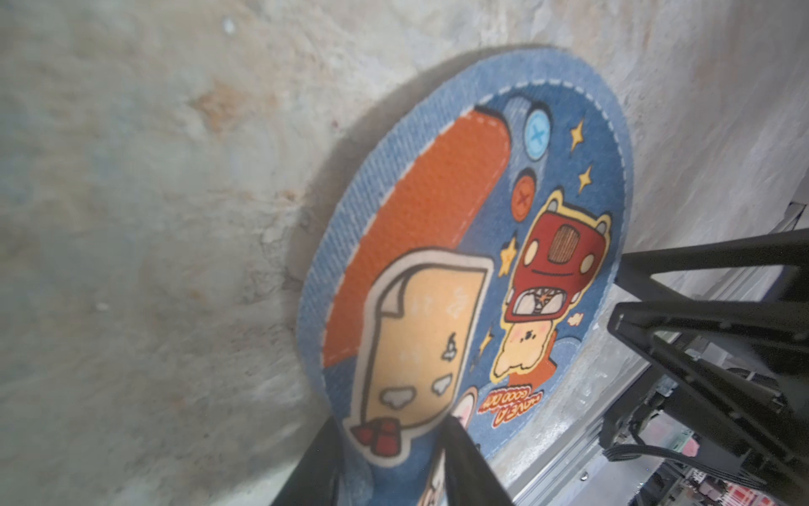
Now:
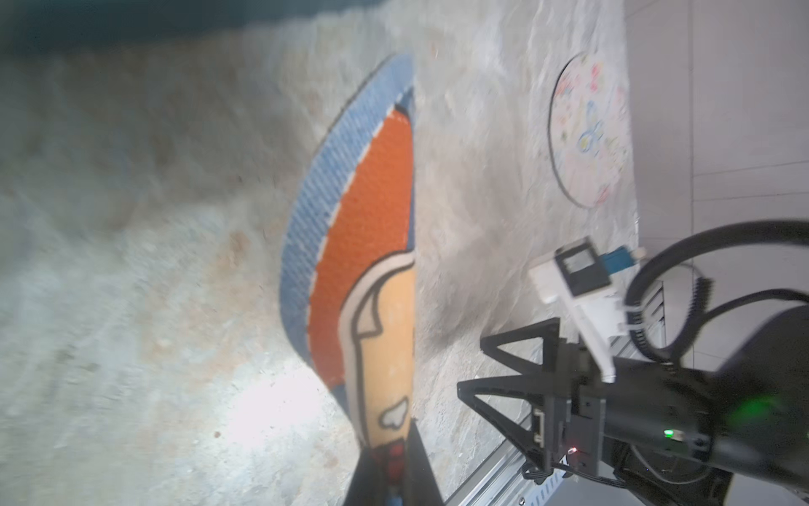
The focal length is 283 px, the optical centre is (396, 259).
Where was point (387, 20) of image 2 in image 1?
out of view
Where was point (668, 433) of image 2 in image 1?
moved
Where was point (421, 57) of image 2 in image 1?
out of view
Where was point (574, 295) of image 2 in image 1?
moved
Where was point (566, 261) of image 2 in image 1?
moved
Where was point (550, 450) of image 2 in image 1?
moved
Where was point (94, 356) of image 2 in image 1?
out of view
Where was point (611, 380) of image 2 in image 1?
moved
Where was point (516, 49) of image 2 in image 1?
out of view
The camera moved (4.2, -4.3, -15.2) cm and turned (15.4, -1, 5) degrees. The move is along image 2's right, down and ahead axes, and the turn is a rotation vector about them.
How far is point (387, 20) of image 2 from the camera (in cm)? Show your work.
Same point in image 1: out of view, so can't triangulate
Depth ≈ 21.6 cm
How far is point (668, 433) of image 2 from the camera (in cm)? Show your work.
Same point in image 1: it moved, so can't triangulate
Depth ≈ 18.9 cm
